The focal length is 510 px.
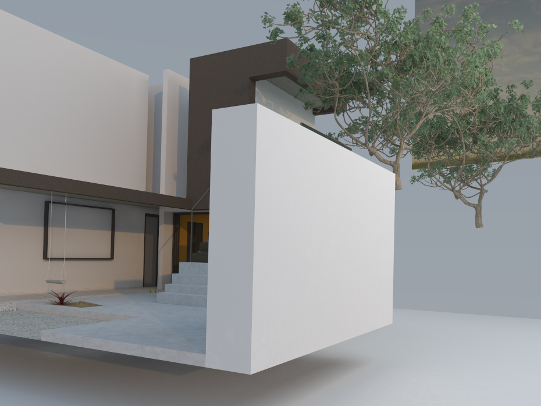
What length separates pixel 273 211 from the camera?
15.6 feet

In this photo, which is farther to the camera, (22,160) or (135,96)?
(135,96)

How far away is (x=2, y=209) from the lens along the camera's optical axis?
412 inches

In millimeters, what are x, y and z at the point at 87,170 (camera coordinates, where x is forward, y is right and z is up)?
(12405, -4386, 767)

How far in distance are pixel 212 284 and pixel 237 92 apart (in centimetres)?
835

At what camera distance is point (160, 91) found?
49.3ft

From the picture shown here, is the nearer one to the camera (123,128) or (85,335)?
(85,335)

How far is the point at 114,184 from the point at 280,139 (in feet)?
30.1

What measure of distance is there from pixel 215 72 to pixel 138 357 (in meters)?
7.34

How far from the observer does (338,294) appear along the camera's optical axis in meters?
6.07

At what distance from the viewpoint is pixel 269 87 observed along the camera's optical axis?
1300cm

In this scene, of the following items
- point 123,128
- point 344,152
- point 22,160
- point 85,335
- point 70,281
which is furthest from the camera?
point 123,128

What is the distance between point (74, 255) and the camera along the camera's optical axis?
11.9 meters

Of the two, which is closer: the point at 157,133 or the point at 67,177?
the point at 67,177

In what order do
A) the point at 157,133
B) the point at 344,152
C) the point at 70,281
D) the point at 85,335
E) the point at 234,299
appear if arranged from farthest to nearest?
1. the point at 157,133
2. the point at 70,281
3. the point at 344,152
4. the point at 85,335
5. the point at 234,299

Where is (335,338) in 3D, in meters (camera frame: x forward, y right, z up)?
(5.98, 0.78, -1.61)

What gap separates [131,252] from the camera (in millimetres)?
13528

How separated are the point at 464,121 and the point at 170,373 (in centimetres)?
1130

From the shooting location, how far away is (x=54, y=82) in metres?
11.7

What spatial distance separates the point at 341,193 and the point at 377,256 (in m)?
1.61

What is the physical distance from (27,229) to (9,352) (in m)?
3.54

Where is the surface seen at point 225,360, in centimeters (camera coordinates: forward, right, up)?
(447, -40, -140)

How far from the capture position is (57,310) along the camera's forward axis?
804cm
